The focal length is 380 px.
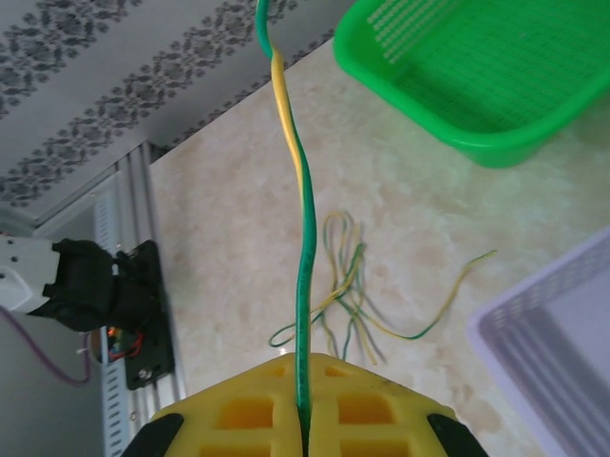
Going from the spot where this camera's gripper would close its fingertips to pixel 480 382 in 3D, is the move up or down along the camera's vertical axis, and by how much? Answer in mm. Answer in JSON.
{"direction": "down", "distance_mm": 90}

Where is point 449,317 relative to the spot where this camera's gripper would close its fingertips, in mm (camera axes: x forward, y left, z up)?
(248, -131, -42)

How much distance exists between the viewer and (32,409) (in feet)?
1.660

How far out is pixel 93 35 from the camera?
1.677 feet

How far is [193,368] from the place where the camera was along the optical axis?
43.9cm

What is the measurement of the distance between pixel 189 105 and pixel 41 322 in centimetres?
42.4

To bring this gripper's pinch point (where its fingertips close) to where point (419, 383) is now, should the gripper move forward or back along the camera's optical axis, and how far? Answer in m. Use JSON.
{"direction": "forward", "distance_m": 0.237}

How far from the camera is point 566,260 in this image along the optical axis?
247 mm

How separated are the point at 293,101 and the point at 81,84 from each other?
0.319 m

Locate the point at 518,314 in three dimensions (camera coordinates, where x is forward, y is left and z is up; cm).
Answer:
(29.9, -17.2, -6.6)

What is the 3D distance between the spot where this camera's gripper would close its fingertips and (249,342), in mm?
345

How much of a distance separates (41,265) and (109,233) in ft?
0.827

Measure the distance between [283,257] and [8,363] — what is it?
43.2 cm

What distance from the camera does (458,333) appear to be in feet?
1.090

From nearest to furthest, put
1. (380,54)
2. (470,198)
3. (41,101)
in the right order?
1. (470,198)
2. (380,54)
3. (41,101)

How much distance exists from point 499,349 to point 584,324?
0.066m

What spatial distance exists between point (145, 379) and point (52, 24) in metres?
0.471

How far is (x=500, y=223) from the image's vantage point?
1.160 ft

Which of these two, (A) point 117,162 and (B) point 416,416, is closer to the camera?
(B) point 416,416

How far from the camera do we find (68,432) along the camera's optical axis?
0.479 meters

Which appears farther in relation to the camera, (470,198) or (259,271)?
(259,271)

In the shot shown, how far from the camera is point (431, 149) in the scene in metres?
0.417

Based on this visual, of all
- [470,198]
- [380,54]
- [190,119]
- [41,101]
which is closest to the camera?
[470,198]

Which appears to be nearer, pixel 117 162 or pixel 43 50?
pixel 43 50

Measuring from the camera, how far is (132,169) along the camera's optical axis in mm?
653

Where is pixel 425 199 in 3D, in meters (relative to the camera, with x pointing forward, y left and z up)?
(0.396, -0.127, 0.035)

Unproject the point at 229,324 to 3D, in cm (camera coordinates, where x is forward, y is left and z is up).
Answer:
(44.2, 9.0, -10.8)
